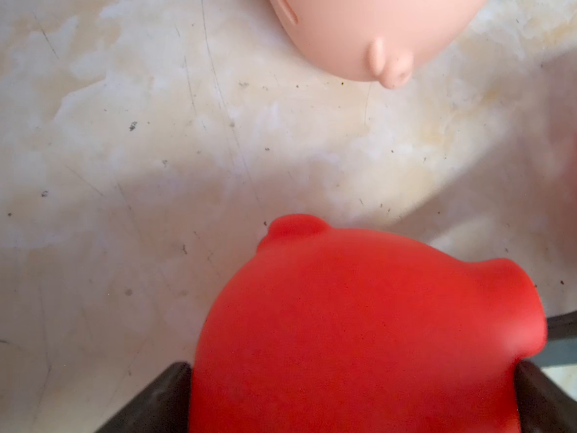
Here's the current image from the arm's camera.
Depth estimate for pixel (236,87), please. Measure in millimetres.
~169 mm
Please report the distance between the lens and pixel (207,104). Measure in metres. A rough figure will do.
~0.17 m
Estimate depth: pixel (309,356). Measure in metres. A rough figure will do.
~0.08 m
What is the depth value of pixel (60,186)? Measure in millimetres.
~154 mm
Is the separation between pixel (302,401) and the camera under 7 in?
yes
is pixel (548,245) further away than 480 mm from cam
no
